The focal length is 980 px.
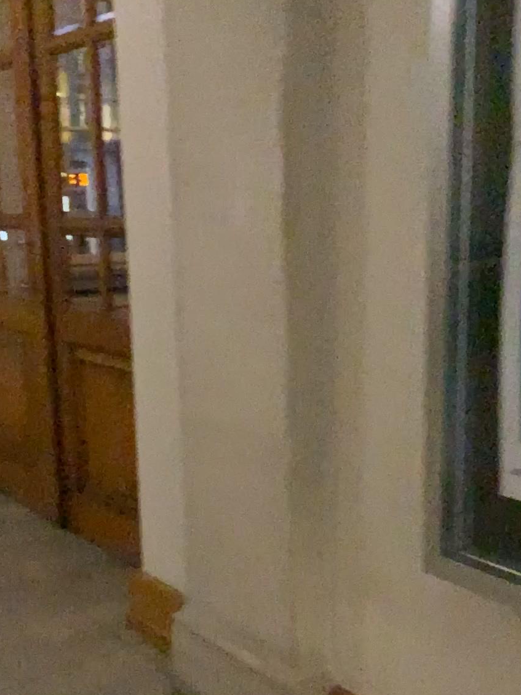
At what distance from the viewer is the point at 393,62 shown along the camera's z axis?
7.36 ft

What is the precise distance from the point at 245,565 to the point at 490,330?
1091 millimetres

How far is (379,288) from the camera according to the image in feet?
7.74

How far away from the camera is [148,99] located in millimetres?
2895

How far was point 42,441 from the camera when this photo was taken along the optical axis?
4.57 m

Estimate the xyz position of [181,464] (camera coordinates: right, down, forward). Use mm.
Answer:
(-250, 368, 3089)

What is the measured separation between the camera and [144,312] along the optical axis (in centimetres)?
322

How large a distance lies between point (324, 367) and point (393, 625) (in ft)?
2.17

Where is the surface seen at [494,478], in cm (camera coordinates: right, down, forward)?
(48, 27, 199)

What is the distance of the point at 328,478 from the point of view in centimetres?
247

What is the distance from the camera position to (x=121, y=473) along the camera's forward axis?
4079 millimetres

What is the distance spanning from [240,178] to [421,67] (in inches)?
26.9

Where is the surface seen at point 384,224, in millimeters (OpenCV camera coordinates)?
(290, -288, 2327)

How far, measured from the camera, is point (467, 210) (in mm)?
1906

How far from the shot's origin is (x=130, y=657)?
323 cm
